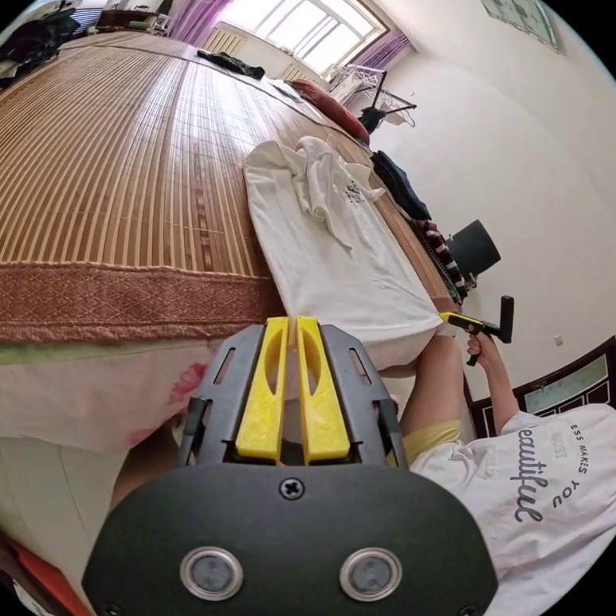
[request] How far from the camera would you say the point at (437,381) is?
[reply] 692 mm
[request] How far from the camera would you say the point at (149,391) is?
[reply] 178 mm
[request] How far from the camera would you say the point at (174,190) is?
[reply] 254 mm
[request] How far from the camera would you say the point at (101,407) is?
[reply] 141 mm
